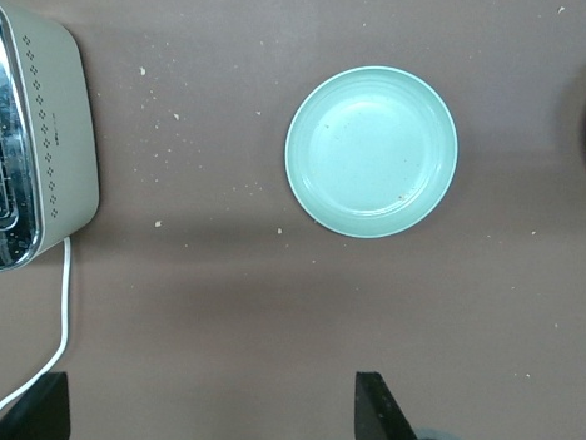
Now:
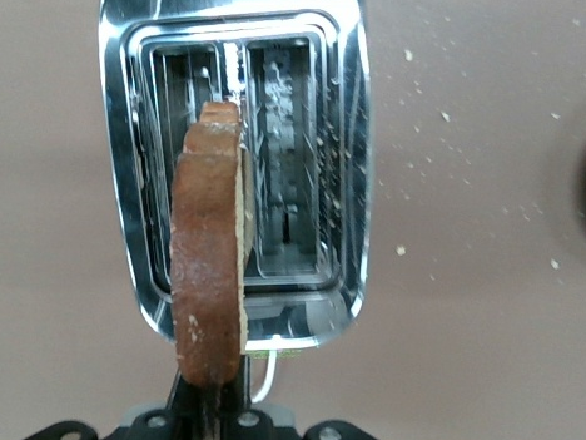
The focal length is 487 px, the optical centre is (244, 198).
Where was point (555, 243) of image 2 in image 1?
[277, 214]
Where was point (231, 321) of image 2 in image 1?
moved
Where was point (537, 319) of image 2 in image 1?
[274, 277]
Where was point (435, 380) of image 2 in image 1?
[202, 333]
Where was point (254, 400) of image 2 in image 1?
[57, 354]
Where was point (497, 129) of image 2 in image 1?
[217, 125]
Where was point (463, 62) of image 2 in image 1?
[184, 74]
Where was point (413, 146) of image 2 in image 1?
[156, 139]
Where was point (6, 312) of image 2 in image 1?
out of view
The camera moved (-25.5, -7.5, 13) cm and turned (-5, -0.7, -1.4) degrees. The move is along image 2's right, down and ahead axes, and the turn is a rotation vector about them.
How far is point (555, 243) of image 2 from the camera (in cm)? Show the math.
In image 1: (277, 214)
Lens distortion: small
With the camera's turn undone = (277, 214) rotated by (5, 0.7, 1.4) degrees = (283, 172)
Parallax in x = 283 − 555 = -272 px
Pixels from centre = 283 − 244 = 39 px
Depth = (focal length × move right − pixels from centre × move ahead) ÷ parallax = (487 × (-25.5) − 39 × 13) ÷ (-272) = (-12418.5 − 507) ÷ (-272) = -12925.5 ÷ (-272) = 47.5 cm
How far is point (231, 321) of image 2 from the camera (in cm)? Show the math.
In image 1: it moved, so can't triangulate
Depth by eye ≈ 12.8 cm
